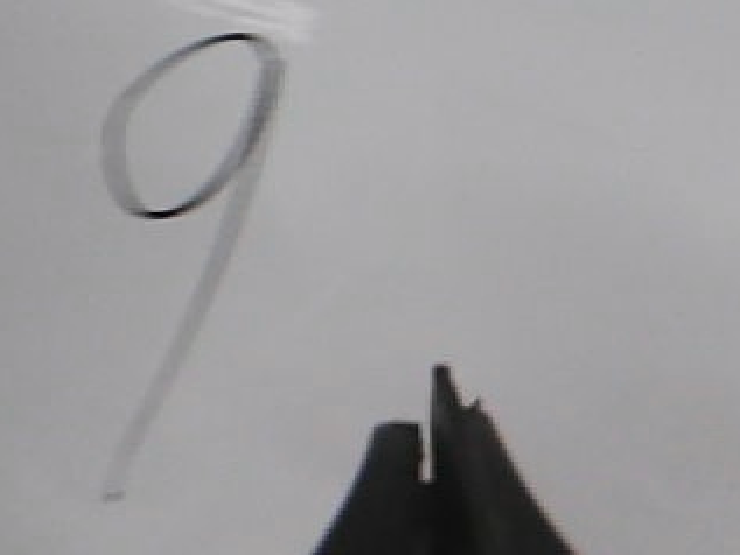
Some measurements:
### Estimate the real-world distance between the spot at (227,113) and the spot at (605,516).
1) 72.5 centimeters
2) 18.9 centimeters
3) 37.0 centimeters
2

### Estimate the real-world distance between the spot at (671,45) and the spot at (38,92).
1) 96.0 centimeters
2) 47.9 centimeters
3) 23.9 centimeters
3

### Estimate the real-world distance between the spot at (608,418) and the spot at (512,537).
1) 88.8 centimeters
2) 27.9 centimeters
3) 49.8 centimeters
2

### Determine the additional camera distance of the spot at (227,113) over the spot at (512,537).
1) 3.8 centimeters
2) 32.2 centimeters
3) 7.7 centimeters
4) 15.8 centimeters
2

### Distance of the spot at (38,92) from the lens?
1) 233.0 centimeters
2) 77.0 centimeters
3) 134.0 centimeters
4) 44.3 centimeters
4

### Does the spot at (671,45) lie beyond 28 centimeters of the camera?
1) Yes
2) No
1

